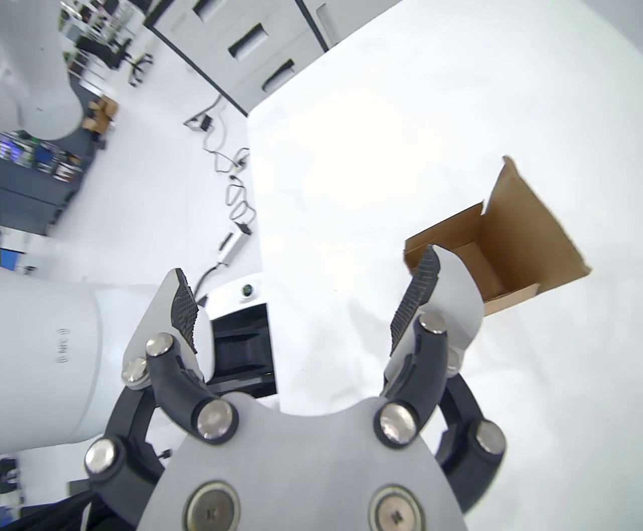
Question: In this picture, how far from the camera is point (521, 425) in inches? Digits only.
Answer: 8.8

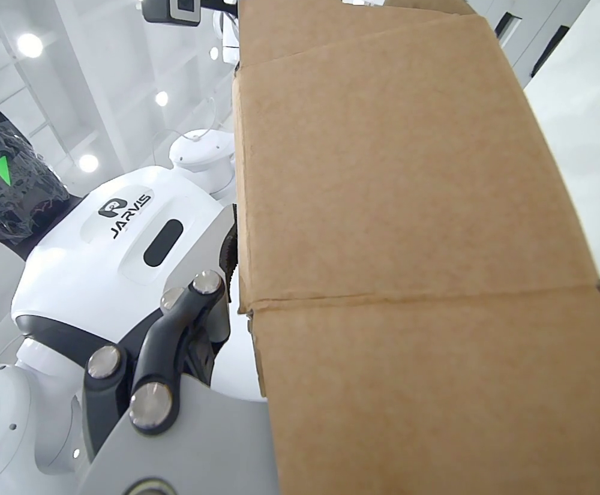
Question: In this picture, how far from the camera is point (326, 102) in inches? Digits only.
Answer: 2.8

